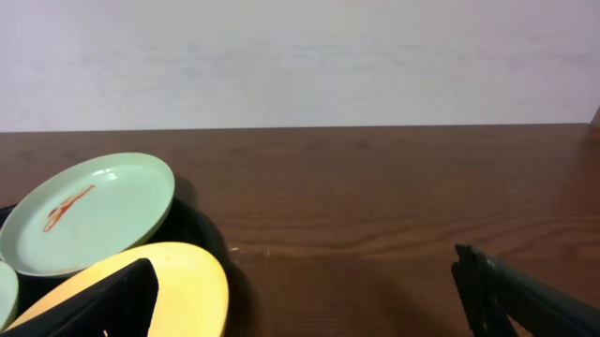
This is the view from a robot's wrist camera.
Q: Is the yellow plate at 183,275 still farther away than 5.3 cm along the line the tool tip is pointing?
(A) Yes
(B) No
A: (A) Yes
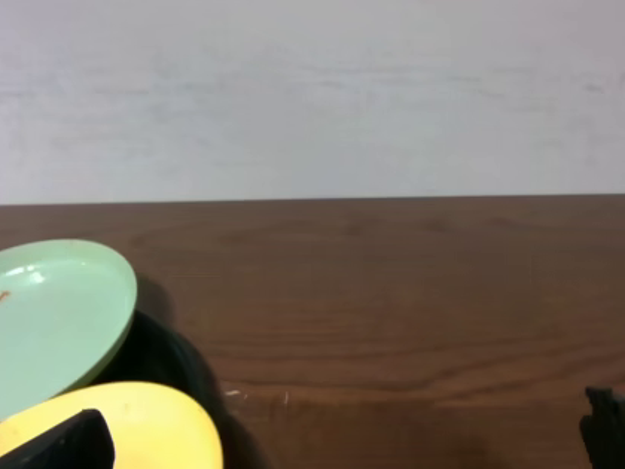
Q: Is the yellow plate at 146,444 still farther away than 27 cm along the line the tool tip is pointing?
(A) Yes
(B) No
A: (B) No
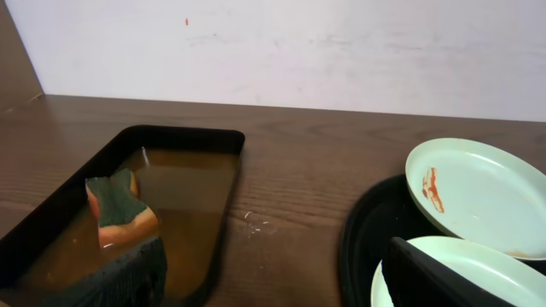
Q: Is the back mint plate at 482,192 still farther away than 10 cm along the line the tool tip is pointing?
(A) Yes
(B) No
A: (A) Yes
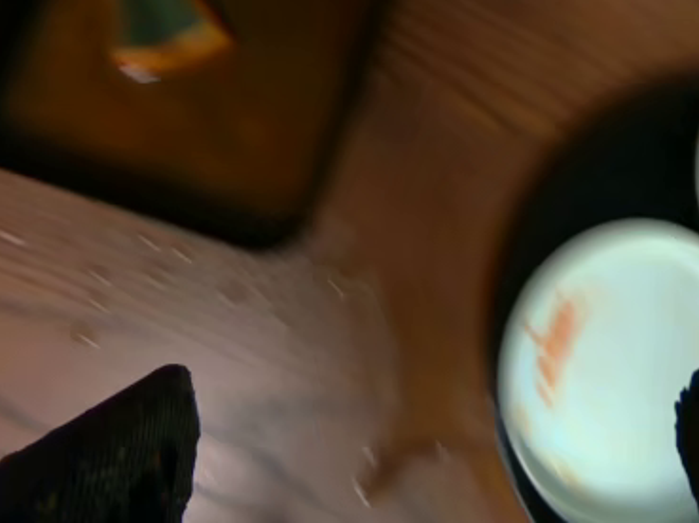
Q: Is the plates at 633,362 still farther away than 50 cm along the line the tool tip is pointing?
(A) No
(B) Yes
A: (A) No
